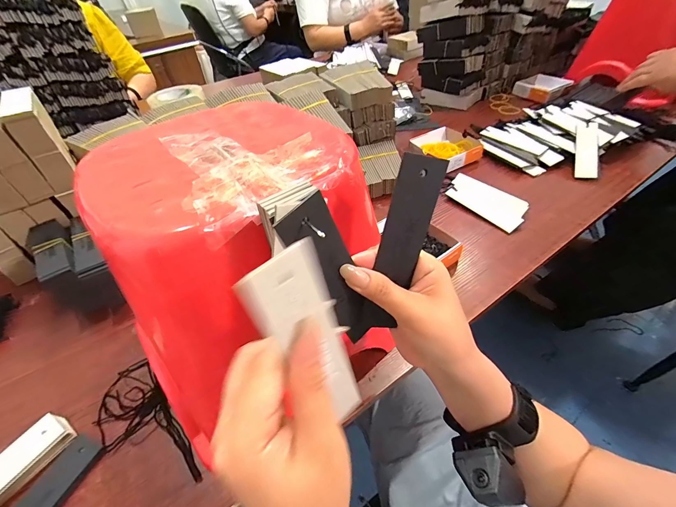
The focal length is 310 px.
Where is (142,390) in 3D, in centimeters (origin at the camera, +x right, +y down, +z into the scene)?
(-20.7, 14.5, 33.0)

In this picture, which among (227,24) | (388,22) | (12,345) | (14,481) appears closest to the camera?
(14,481)

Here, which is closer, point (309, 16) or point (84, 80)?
point (84, 80)

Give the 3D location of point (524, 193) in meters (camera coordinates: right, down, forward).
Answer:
(0.331, -0.107, 0.554)

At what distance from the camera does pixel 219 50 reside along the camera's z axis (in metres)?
2.055

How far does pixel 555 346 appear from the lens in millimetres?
1050

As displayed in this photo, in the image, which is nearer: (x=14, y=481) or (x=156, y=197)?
(x=156, y=197)

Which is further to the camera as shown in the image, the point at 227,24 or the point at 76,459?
the point at 227,24

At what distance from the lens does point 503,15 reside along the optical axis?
0.776 m

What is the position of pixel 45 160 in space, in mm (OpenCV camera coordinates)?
(-383, -122, 410)

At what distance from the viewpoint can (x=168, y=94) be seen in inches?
28.05

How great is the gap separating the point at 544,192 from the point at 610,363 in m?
0.908

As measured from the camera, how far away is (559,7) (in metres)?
0.865

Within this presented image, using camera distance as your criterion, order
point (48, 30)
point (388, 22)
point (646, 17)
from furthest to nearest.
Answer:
point (388, 22) > point (646, 17) > point (48, 30)

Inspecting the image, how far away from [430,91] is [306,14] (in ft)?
3.037

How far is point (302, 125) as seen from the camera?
0.877ft

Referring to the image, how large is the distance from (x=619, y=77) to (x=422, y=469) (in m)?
1.051

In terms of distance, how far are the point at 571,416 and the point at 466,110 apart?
0.960 metres

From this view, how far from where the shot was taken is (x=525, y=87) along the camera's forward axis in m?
0.849

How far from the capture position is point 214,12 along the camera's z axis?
2.038m

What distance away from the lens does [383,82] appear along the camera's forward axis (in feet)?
1.967

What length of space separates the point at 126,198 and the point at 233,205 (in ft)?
0.260

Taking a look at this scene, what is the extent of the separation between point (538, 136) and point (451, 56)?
0.311 metres
